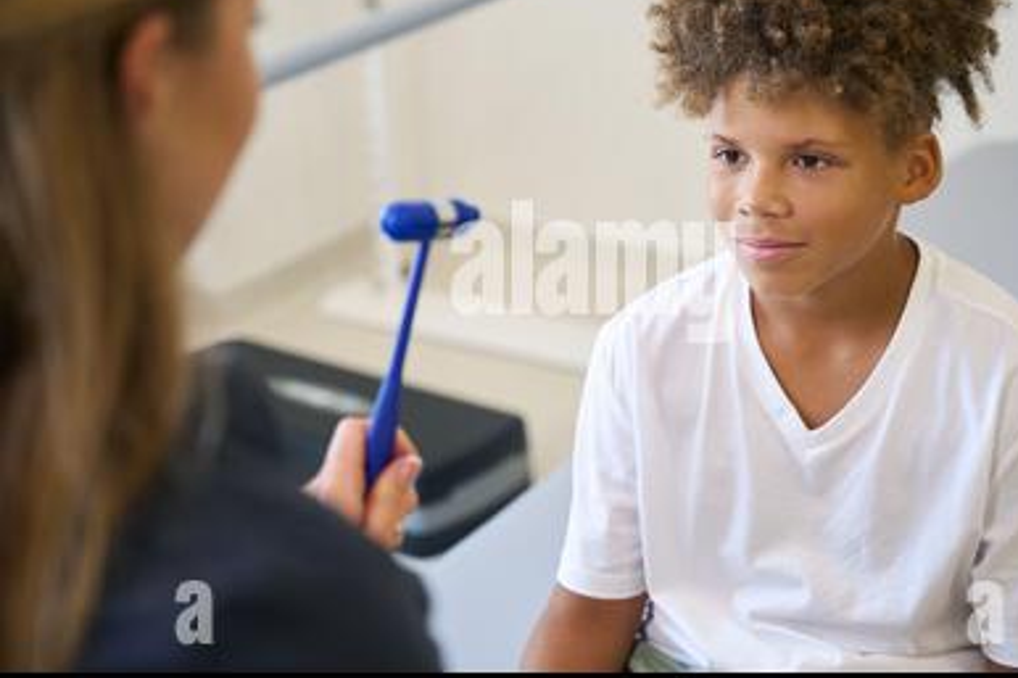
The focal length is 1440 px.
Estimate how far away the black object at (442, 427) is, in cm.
177.1
